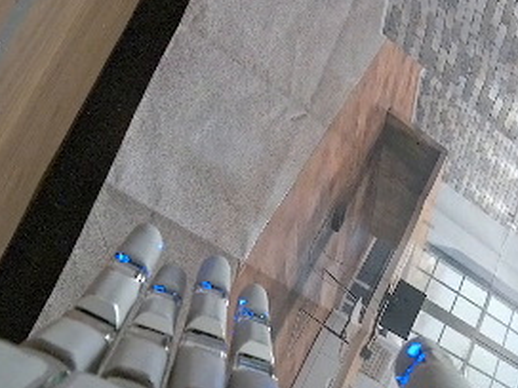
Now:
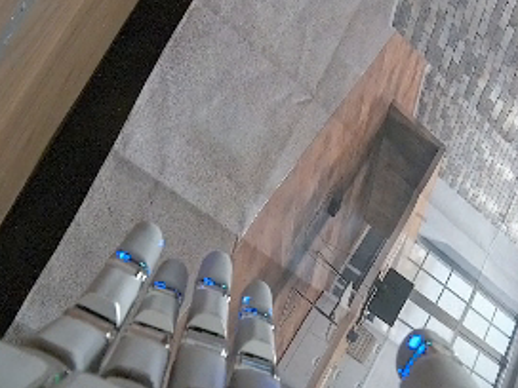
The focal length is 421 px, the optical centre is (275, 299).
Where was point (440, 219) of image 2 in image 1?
[448, 225]
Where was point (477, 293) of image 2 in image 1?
[491, 298]
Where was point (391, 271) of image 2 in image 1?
[401, 282]
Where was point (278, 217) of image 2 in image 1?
[281, 237]
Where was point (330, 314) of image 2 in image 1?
[341, 333]
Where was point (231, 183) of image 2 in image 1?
[230, 206]
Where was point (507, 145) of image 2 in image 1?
[510, 143]
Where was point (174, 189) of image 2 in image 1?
[171, 218]
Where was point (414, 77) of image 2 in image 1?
[409, 82]
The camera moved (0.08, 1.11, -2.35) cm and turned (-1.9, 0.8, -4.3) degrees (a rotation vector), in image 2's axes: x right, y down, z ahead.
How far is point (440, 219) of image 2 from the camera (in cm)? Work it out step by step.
Same point in image 1: (448, 225)
Lens distortion: small, but non-square pixels can throw off triangulation
Estimated depth ≈ 70.5 cm
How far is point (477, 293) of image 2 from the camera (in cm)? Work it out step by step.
Same point in image 1: (491, 298)
Lens distortion: small
Corrected for the turn = (491, 298) rotated by (1.9, -0.8, 4.3) degrees = (484, 300)
Parallax in x = 484 - 477 = 7 px, too small to triangulate
Estimated depth ≈ 74.3 cm
